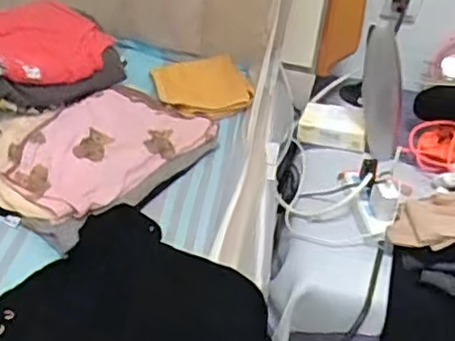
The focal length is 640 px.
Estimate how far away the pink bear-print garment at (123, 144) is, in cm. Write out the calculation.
Edges: (3, 176), (216, 124)
Physical span ≈ 39.3 cm
Apparent span = √((216 - 3)² + (176 - 124)²) = 219 px
Distance from the camera = focal length × physical span / apparent span = 640 × 39.3 / 219 = 114.8 cm
